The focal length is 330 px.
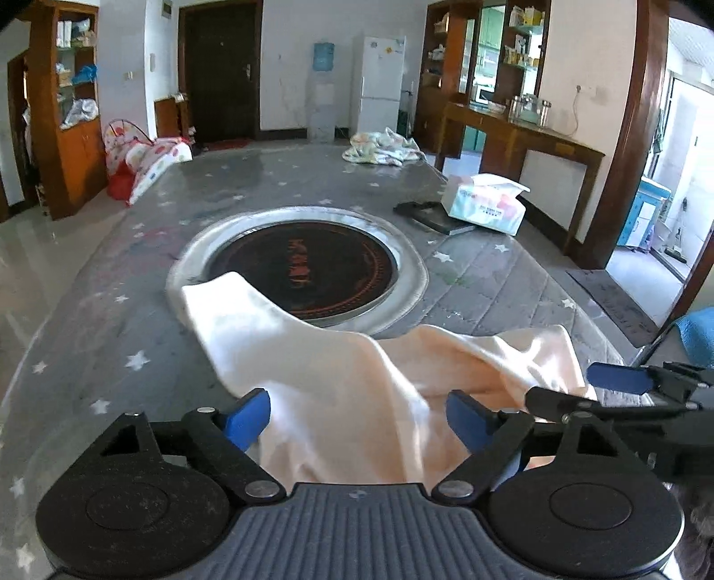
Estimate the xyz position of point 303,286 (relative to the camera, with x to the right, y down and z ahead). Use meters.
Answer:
(-0.061, -0.029, 0.356)

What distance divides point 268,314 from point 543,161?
2414 millimetres

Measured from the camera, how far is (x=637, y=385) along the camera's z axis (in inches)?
5.92

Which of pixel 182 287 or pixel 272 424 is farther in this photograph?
pixel 182 287

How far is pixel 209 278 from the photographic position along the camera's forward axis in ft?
1.158

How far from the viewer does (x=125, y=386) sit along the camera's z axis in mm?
229

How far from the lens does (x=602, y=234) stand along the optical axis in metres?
1.651

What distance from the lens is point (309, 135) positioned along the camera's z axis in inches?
142.06

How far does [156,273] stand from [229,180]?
0.334m

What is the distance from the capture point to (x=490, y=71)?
287.1 cm

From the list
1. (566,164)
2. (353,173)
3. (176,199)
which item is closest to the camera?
(176,199)

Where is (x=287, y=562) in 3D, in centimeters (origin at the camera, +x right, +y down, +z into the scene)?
(-1.1, 3.9, 4.0)

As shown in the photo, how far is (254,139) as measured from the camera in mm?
3618

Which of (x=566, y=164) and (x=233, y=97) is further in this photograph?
(x=233, y=97)

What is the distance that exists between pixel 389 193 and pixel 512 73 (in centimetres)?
270.5

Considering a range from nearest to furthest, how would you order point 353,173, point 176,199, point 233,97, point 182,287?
point 182,287 < point 176,199 < point 353,173 < point 233,97

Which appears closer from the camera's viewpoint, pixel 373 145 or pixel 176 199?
pixel 176 199

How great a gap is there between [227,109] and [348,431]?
14.325ft

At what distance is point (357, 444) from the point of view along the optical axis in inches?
7.33

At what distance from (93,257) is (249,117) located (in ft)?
13.002

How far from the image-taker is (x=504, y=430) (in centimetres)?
8.6

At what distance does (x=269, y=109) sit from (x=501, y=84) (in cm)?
268.5

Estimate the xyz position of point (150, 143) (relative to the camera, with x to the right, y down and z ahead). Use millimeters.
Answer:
(-1974, -1596, 2354)
